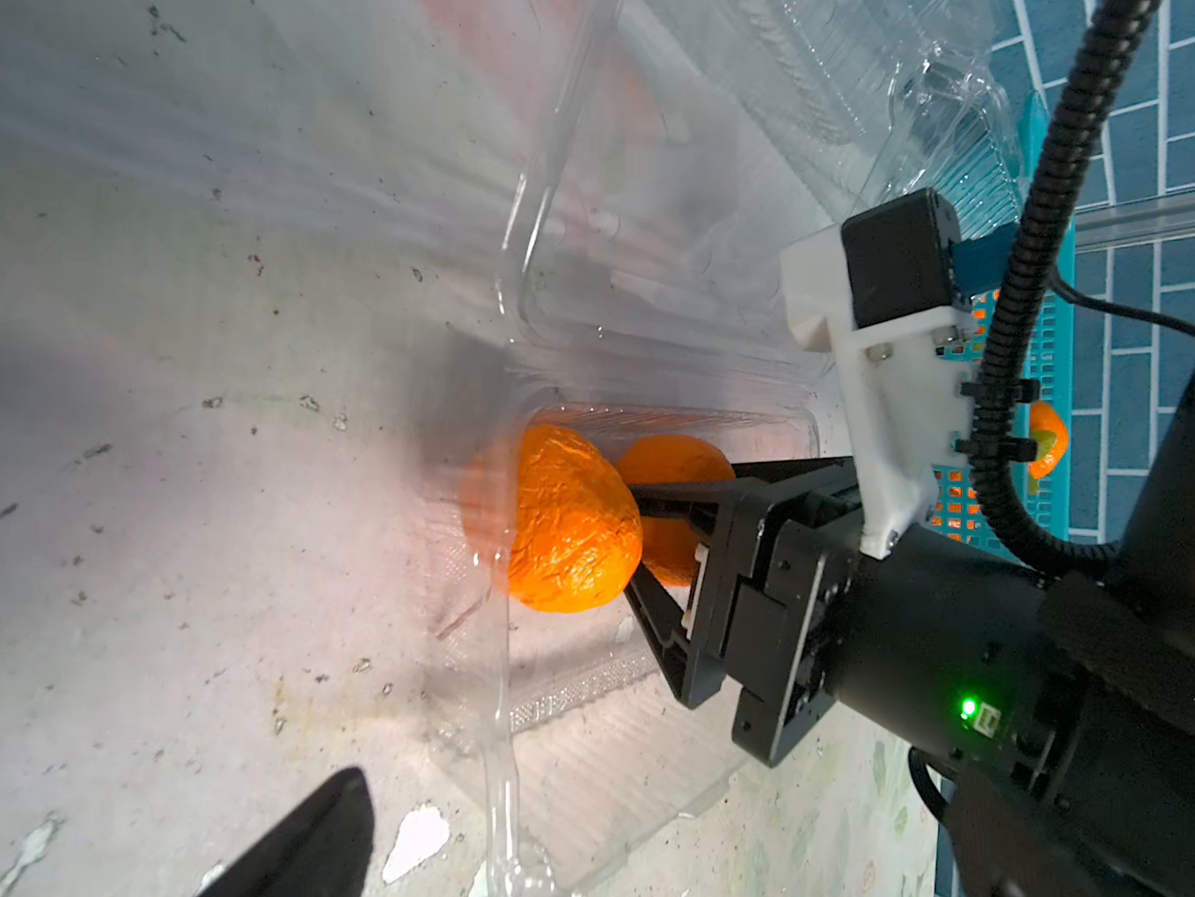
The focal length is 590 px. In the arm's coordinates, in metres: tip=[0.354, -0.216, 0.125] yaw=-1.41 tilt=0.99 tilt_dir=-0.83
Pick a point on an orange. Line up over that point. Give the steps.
Orange: pixel (578, 514)
Where the gripper would land: (350, 627)
Offset right in the picture ≈ 0.038 m
Offset up in the picture ≈ 0.029 m
Picture right, in the arm's axes = (cos(yaw), sin(yaw)) = (cos(-1.41), sin(-1.41)) = (0.160, -0.987)
Picture up, in the arm's axes = (-sin(yaw), cos(yaw)) = (0.987, 0.160)
Move = offset right × picture right + offset up × picture up = 0.038 × (0.160, -0.987) + 0.029 × (0.987, 0.160) = (0.035, -0.033) m
Goal = tip + move = (0.354, -0.216) + (0.035, -0.033) = (0.389, -0.249) m
Distance to move = √(0.035² + (-0.033)²) = 0.048 m
Lined up already (within 0.02 m)? 0.048 ≥ 0.02, so no
